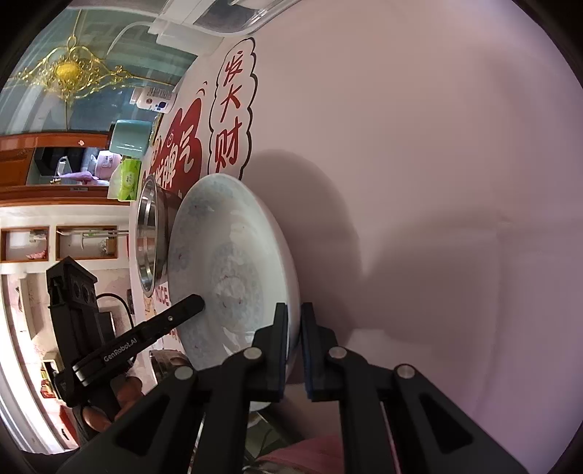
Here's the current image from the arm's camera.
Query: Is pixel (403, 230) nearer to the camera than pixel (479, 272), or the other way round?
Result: Between pixel (403, 230) and pixel (479, 272), the nearer to the camera turns out to be pixel (479, 272).
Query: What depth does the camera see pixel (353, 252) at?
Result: From the viewpoint of this photo, pixel (353, 252) is 11.2 cm away.
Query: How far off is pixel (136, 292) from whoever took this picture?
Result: The z-distance from the camera to pixel (136, 292) is 59.8 cm.
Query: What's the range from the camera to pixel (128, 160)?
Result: The z-distance from the camera to pixel (128, 160) is 51.5 cm.
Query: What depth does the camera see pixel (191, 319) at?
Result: The image puts pixel (191, 319) at a depth of 19.5 cm.
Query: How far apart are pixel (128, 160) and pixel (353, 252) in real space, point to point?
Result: Pixel (353, 252) lies at a distance from pixel (128, 160) of about 73.6 cm.
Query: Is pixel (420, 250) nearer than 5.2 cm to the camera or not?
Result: Nope
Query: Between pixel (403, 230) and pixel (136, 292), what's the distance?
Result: The vector from pixel (403, 230) to pixel (136, 292) has a length of 77.7 cm.
